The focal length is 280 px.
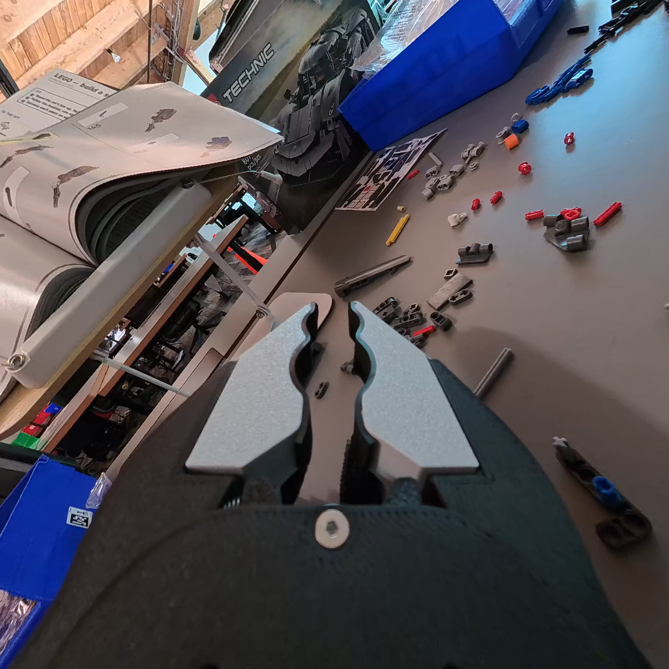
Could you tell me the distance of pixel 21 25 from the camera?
9.635 ft

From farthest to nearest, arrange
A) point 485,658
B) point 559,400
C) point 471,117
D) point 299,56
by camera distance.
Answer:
point 299,56, point 471,117, point 559,400, point 485,658

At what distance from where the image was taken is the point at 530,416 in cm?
13.4

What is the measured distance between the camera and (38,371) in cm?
20.5

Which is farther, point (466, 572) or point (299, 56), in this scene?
point (299, 56)

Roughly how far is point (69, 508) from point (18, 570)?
0.137m

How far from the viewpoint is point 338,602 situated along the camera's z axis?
41 millimetres

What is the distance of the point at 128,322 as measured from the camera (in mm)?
3251

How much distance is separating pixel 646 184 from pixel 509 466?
0.679 feet

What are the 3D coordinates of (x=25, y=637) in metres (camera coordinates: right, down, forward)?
(-0.270, 0.265, 0.245)

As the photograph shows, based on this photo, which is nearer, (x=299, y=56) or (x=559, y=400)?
(x=559, y=400)

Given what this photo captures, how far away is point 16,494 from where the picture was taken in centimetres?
43.0

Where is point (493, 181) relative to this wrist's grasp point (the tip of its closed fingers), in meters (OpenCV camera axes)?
(0.146, -0.125, 0.107)

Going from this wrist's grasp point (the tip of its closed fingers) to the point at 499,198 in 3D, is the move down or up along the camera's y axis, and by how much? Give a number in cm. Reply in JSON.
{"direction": "up", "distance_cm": 9.9}

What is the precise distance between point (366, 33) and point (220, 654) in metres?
0.781

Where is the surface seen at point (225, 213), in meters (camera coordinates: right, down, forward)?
(-1.587, -1.770, 4.090)

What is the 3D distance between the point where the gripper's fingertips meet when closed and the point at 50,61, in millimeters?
6495

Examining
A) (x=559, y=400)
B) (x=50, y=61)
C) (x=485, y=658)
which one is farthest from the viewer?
(x=50, y=61)

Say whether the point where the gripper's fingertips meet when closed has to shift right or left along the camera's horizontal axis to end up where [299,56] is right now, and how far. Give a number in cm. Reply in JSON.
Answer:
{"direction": "left", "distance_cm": 6.0}

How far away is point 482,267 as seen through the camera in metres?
0.208

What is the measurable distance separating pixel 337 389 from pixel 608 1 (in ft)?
1.653

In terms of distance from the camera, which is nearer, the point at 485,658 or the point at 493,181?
the point at 485,658

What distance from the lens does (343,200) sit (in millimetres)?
522

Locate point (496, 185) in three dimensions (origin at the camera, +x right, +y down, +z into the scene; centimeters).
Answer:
(14.5, -13.3, 25.1)

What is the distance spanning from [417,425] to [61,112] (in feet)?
1.628

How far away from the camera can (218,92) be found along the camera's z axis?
456 mm
